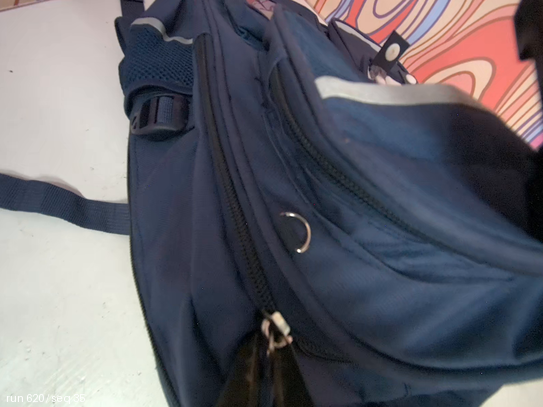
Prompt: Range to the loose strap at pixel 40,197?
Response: 0.173 metres

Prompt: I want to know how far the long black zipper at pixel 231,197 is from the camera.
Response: 0.099 metres

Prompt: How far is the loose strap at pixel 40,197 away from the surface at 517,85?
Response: 0.595 metres

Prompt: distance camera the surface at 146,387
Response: 0.166 metres

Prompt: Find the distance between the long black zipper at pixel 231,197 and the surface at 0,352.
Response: 0.192 metres

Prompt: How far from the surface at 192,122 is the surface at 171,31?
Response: 0.085 metres

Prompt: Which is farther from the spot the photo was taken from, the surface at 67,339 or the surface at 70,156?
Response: The surface at 70,156

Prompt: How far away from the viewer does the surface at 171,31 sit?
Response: 0.174 metres

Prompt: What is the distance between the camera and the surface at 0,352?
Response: 0.145 metres

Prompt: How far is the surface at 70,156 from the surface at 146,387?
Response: 0.188 metres

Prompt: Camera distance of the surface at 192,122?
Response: 0.146 metres

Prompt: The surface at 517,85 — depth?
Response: 0.347 metres

